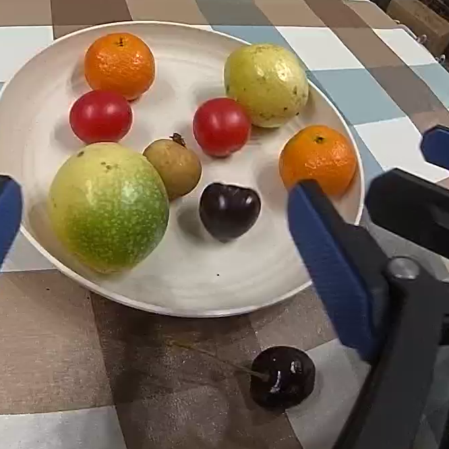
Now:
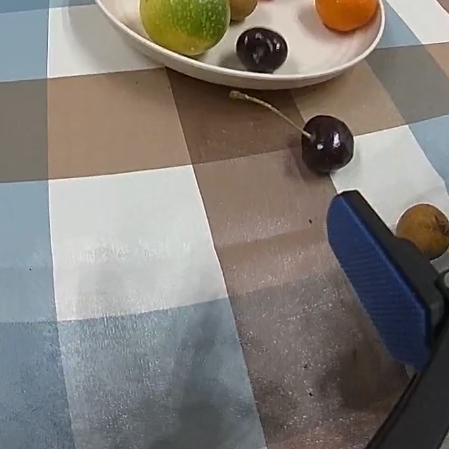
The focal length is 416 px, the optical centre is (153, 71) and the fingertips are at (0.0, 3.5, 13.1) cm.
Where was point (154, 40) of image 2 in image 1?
[68, 251]
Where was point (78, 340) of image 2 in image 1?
out of view
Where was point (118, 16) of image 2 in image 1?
[27, 187]
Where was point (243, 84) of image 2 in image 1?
[179, 313]
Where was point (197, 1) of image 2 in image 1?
[123, 211]
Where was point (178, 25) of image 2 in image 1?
[96, 252]
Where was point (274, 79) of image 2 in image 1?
[222, 313]
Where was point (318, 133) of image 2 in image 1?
[271, 372]
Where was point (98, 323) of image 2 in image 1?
out of view
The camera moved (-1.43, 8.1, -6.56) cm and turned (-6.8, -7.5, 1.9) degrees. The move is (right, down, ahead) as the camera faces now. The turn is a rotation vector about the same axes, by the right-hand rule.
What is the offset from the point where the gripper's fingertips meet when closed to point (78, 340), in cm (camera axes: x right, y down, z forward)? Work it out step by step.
In image 1: out of view, so can't triangulate
Estimated depth: about 15.1 cm
Right of the camera: about -3.2 cm
Down from the camera: about 11.7 cm
From the fingertips = (right, down, depth) - fingertips = (-3.2, 11.7, 15.1) - (0.0, 3.5, 13.1) = (-3.2, 8.2, 2.0) cm
If I closed now, would that point be between the fingertips? no
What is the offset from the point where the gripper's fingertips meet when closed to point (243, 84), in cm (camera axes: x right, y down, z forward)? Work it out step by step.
In image 1: (179, 313)
Lens distortion: too large to triangulate
Estimated depth: about 23.7 cm
Right of the camera = (x - centre x) * depth / focal length = (243 - 153) * 23.7 / 416 = 5.1 cm
Down from the camera = (y - centre y) * depth / focal length = (84 - 71) * 23.7 / 416 = 0.7 cm
From the fingertips = (right, down, depth) - fingertips = (5.1, 0.7, 23.7) - (0.0, 3.5, 13.1) = (5.1, -2.8, 10.6) cm
If I closed now, would that point be between the fingertips? no
